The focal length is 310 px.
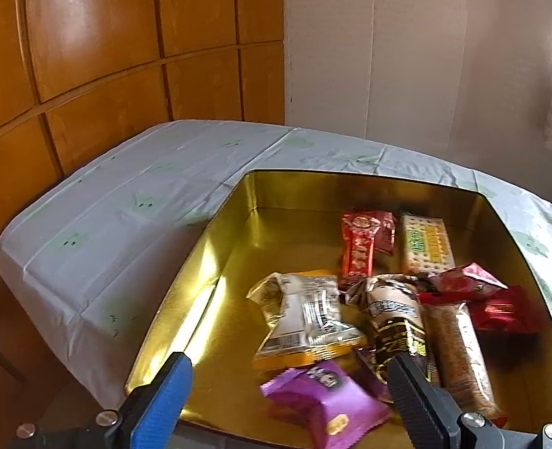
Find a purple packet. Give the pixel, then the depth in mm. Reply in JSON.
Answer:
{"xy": [327, 404], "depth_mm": 143}

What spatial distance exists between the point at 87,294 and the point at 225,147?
14.14 inches

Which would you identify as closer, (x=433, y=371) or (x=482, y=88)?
(x=433, y=371)

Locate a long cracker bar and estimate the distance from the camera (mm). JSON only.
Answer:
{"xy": [459, 359], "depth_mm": 159}

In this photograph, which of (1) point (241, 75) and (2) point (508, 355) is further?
(1) point (241, 75)

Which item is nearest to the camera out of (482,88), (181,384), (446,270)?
(181,384)

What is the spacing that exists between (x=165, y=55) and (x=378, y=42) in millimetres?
880

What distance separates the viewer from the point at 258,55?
1.15 metres

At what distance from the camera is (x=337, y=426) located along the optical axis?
13.5cm

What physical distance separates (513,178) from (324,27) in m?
1.08

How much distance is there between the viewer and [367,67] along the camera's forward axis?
47.48 inches

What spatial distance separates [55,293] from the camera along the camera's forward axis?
268 mm

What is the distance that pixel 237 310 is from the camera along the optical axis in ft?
0.80

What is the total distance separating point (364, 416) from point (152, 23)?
928 mm

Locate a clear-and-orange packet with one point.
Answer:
(307, 318)

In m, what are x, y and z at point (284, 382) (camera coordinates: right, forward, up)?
(0.004, 0.162, -0.091)

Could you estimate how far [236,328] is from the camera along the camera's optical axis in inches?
9.01

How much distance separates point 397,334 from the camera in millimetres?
177

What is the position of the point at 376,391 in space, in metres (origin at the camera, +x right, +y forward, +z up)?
(0.061, 0.159, -0.099)

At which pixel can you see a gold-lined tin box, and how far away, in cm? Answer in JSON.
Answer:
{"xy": [211, 273], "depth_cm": 26.5}

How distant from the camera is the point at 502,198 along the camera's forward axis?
1.261 ft
